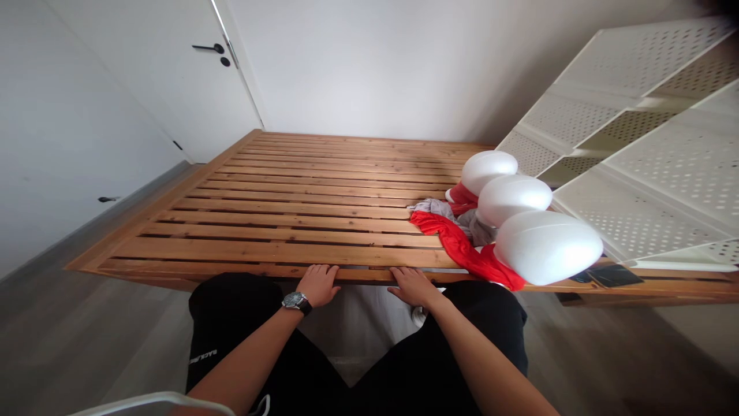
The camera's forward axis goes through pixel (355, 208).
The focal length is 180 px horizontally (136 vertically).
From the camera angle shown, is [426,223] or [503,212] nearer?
[503,212]

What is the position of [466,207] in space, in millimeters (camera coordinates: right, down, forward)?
(454, -5, 730)

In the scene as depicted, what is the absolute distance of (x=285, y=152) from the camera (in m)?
1.100

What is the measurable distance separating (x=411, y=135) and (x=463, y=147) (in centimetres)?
40.2

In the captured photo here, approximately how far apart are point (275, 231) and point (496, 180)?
0.765 metres

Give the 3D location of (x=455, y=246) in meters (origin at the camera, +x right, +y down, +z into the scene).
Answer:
(0.343, 0.170, 0.611)

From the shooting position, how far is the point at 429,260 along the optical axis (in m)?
0.584

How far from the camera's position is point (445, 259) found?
590 millimetres

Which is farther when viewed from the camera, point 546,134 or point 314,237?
point 546,134

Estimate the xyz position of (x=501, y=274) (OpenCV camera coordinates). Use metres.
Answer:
(0.403, 0.239, 0.491)

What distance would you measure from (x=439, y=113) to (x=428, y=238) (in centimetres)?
126.4

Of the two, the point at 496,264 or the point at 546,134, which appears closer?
the point at 496,264

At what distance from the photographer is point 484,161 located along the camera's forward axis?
25.67 inches

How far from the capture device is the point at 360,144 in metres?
1.225

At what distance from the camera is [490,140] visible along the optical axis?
1432 mm

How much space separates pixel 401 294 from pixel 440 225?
354mm

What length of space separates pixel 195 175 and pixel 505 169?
1.347 metres

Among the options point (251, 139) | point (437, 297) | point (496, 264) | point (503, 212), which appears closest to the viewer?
point (437, 297)

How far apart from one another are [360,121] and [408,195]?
3.125 ft

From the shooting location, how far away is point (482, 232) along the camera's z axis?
627mm

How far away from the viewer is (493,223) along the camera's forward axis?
598 mm

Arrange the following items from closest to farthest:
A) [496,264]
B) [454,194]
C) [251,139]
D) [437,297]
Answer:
[437,297] → [496,264] → [454,194] → [251,139]

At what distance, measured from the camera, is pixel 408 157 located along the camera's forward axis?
1.134 m
